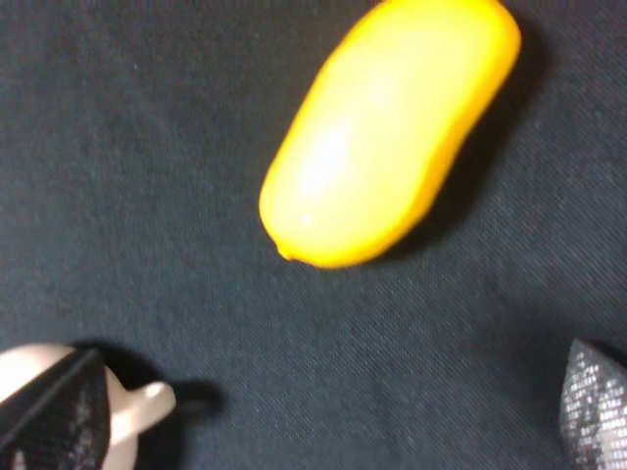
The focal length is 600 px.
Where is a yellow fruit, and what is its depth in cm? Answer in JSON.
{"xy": [395, 102], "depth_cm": 20.2}
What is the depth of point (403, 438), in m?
0.270
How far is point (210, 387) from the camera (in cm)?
29.3
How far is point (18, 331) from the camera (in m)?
0.318
